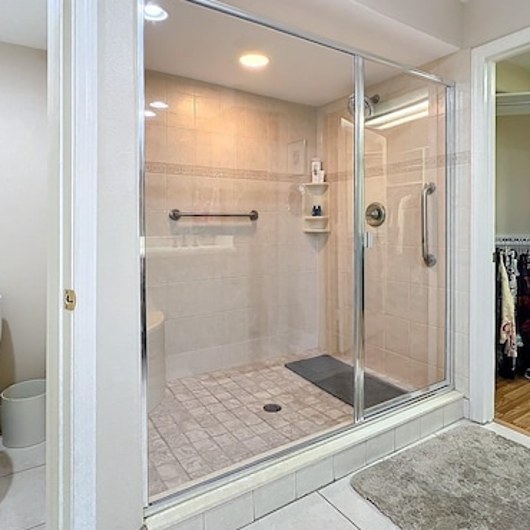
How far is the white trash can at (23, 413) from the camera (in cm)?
190.0
